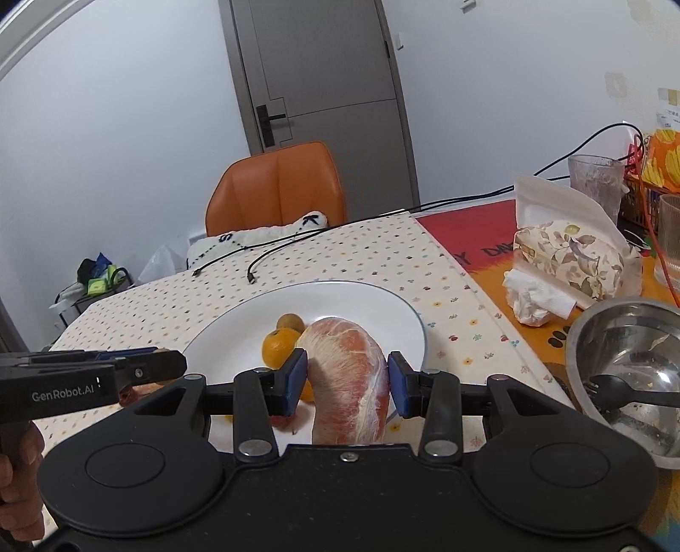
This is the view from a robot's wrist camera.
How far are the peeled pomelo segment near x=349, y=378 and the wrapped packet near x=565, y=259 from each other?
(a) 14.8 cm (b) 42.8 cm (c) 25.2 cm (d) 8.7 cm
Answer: (c) 25.2 cm
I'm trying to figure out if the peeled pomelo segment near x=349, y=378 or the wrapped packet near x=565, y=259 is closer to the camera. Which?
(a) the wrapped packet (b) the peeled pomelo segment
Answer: (b) the peeled pomelo segment
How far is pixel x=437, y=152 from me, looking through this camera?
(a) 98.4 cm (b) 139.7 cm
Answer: (b) 139.7 cm
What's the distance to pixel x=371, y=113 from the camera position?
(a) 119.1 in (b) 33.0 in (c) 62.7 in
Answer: (c) 62.7 in
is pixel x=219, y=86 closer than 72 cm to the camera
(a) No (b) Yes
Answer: (a) No
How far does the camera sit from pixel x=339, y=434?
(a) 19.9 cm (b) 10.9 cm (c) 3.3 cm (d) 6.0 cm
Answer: (b) 10.9 cm
